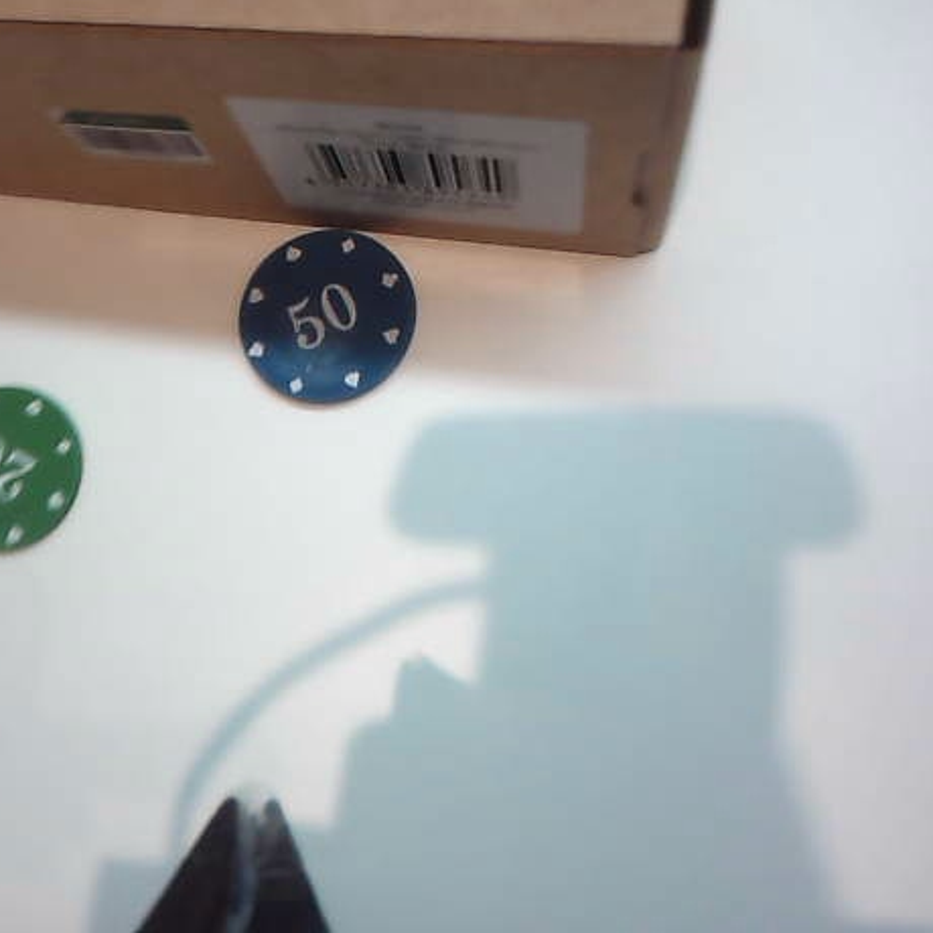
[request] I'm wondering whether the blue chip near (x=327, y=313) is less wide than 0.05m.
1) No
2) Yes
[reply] 2
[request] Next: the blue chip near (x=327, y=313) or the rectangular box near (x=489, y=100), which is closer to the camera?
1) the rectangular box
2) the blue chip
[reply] 1
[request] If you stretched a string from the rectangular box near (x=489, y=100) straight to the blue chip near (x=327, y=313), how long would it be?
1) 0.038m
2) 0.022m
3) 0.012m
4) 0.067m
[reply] 4
